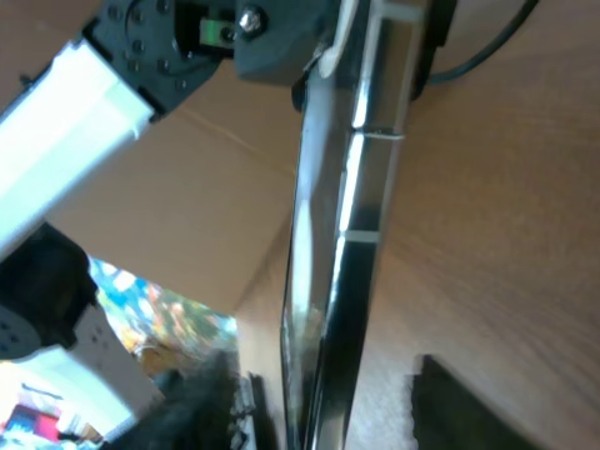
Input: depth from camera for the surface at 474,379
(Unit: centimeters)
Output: 31.5 centimeters
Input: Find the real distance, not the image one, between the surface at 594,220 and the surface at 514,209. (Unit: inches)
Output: 3.1 inches
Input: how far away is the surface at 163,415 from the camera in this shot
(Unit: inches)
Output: 2.6 inches
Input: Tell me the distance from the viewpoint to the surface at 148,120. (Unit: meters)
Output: 0.240 meters
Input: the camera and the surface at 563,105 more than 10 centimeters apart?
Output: yep
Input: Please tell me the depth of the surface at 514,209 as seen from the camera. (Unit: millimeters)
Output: 354 millimeters
